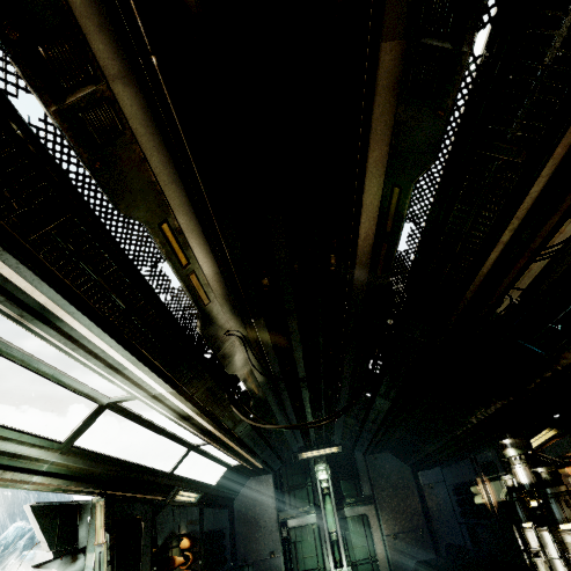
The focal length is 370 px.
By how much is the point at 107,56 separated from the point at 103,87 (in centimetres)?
18

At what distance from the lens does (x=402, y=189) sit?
3249 millimetres

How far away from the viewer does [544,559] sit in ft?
16.6

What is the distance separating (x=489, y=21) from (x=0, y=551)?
25.7 meters

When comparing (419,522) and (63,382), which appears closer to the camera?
(63,382)

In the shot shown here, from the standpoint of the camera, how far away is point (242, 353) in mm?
5851

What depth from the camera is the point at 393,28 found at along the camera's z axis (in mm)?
2309

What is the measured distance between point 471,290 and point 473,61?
2.22 metres

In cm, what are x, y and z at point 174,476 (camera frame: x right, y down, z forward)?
(-241, 420, 799)

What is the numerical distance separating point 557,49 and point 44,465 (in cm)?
622

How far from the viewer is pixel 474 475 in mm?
10426

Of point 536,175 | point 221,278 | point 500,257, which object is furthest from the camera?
point 221,278

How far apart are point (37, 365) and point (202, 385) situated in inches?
85.2

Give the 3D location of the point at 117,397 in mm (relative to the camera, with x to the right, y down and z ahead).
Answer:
(-2206, 1503, 4947)

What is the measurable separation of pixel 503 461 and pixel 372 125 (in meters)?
9.46

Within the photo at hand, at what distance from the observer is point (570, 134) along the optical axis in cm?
230

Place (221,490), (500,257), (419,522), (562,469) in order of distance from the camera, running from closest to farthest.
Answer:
(500,257) → (562,469) → (221,490) → (419,522)

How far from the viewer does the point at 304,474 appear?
13797mm

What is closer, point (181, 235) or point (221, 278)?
point (181, 235)

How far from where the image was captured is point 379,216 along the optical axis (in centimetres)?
364

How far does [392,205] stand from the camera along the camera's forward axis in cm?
345

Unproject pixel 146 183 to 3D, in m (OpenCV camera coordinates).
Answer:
(-1.05, -0.76, 2.95)

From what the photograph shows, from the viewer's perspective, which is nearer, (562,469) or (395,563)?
(562,469)
